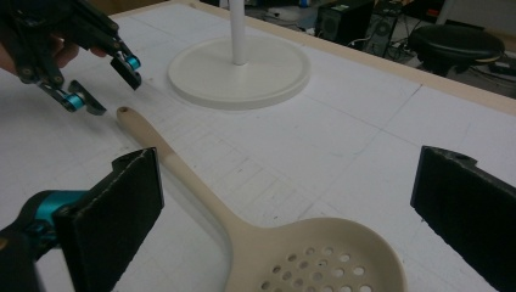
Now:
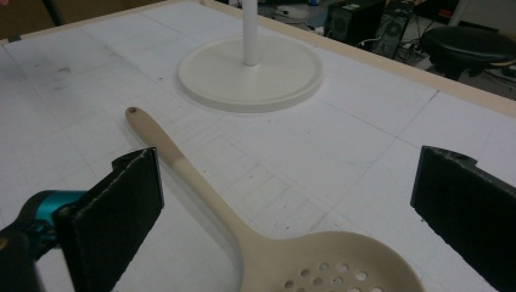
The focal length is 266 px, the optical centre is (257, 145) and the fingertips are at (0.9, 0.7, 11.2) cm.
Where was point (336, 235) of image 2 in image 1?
[322, 222]
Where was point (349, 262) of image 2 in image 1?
[334, 246]
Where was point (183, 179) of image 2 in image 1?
[174, 174]
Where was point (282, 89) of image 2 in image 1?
[271, 86]
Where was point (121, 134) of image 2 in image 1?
[112, 133]
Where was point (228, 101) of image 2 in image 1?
[217, 99]
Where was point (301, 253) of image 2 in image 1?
[288, 240]
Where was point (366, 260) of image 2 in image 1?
[351, 244]
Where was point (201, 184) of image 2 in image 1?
[191, 178]
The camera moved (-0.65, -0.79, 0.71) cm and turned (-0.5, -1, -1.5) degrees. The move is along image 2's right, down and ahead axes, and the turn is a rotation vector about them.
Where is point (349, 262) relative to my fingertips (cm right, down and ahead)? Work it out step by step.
Match in image 1: (334, 246)
Lens distortion: small
Without the rotation = (334, 246) rotated by (0.5, 1, 1.5) degrees = (336, 246)
Parallax in y = 246 - 262 = -16 px
Pixels from centre = 246 - 145 = 101 px
Depth = (focal length * move down - pixels from centre * move ahead) / parallax = (266 * (-0.79) - 101 * 0.71) / (-16) = (-210.14 - 71.71) / (-16) = -281.85 / (-16) = 17.6 cm
Right of the camera = (x - centre x) * depth / focal length = (349 - 257) * 17.6 / 266 = 6.1 cm
Down from the camera = (y - centre y) * depth / focal length = (262 - 145) * 17.6 / 266 = 7.7 cm
Offset = (right, down, depth) - fingertips = (6.1, 7.7, 17.6) - (0.9, 0.7, 11.2) = (5.2, 7.0, 6.4) cm
Between the fingers? no
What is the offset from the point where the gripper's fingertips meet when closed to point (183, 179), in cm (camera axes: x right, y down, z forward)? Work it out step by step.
Match in image 1: (174, 174)
Lens distortion: small
Without the rotation = (174, 174) rotated by (0.5, 1, 1.5) degrees = (178, 169)
Parallax in y = 169 - 179 = -10 px
Pixels from centre = 169 - 145 = 24 px
Depth = (focal length * move down - pixels from centre * move ahead) / parallax = (266 * (-0.79) - 24 * 0.71) / (-10) = (-210.14 - 17.04) / (-10) = -227.18 / (-10) = 22.7 cm
Right of the camera = (x - centre x) * depth / focal length = (183 - 257) * 22.7 / 266 = -6.3 cm
Down from the camera = (y - centre y) * depth / focal length = (179 - 145) * 22.7 / 266 = 2.9 cm
Offset = (right, down, depth) - fingertips = (-6.3, 2.9, 22.7) - (0.9, 0.7, 11.2) = (-7.2, 2.2, 11.5) cm
Between the fingers? no
